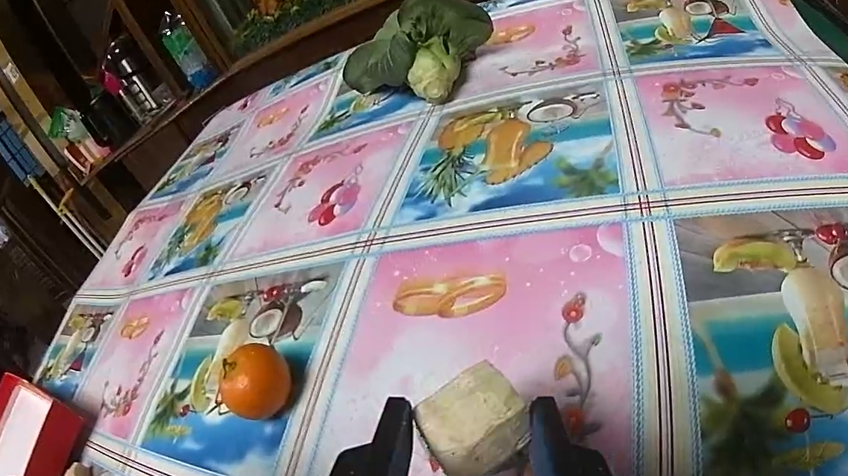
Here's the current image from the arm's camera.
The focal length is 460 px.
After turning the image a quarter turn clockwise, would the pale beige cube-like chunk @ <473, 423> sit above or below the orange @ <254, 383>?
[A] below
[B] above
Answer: A
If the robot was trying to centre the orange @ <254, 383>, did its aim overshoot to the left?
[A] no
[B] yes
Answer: A
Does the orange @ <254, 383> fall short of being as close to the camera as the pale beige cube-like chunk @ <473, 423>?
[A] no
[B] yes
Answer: B
